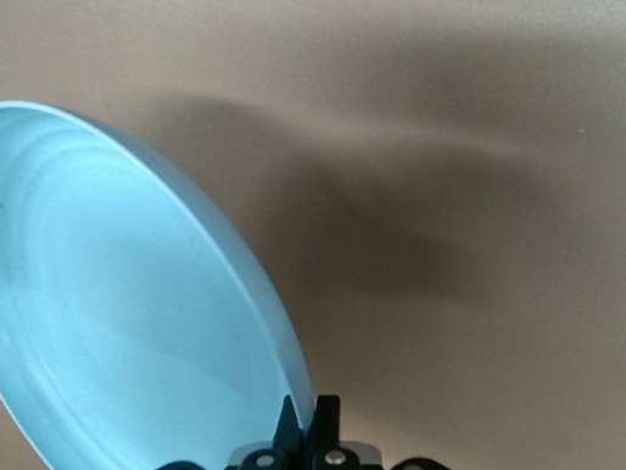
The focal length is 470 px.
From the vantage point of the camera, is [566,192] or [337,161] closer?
[566,192]

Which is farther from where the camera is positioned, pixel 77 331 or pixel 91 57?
pixel 91 57

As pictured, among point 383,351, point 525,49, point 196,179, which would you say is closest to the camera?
point 525,49

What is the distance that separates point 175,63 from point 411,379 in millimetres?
226

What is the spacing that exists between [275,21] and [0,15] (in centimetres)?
21.0

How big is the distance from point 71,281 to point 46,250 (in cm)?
1.7

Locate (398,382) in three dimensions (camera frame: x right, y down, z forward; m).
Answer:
(0.052, 0.089, 0.278)

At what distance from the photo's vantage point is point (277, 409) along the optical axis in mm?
178

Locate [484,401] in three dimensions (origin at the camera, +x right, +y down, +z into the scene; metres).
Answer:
(0.096, 0.093, 0.255)

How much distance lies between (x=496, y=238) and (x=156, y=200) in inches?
6.00

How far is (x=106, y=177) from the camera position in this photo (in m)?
0.183

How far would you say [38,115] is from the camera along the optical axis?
0.174 m

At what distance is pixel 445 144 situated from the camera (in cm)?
21.8

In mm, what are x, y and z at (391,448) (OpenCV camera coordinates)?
(51, 139, 299)

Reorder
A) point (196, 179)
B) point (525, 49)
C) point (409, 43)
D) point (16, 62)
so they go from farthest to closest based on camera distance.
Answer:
point (16, 62)
point (196, 179)
point (409, 43)
point (525, 49)

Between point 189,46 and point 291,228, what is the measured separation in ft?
0.375

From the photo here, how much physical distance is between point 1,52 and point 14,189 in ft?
0.646

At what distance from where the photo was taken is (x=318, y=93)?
0.239 m

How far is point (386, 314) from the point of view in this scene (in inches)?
10.43

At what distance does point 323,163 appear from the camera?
251 millimetres

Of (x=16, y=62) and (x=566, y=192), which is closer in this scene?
(x=566, y=192)

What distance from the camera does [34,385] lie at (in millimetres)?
229

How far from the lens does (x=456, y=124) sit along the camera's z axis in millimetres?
212
